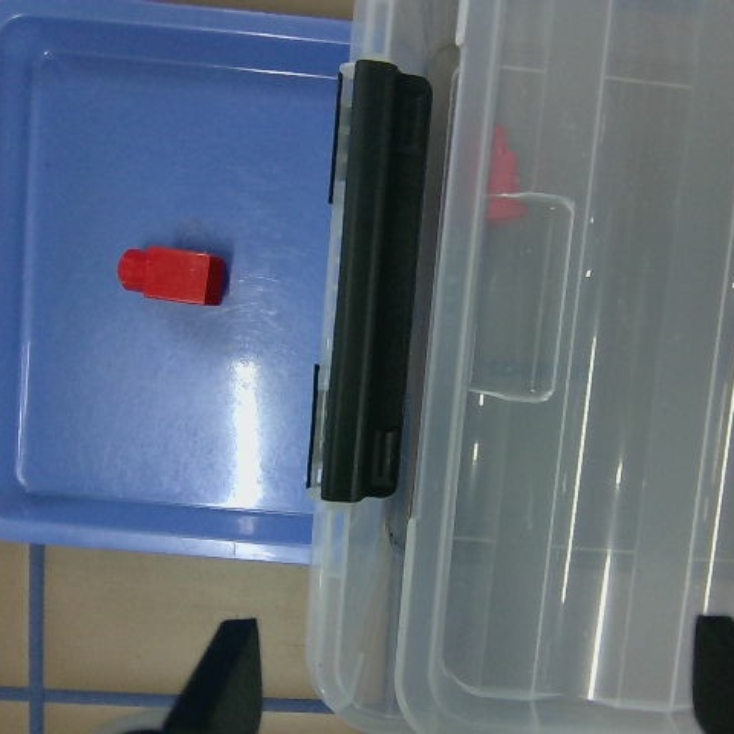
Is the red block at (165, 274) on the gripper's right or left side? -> Left
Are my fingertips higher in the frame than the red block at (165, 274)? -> No
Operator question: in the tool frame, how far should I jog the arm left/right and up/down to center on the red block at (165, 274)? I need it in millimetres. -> Left: 169 mm, up: 86 mm
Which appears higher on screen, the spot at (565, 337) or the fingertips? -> The spot at (565, 337)
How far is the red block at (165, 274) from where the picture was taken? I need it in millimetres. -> 427 mm
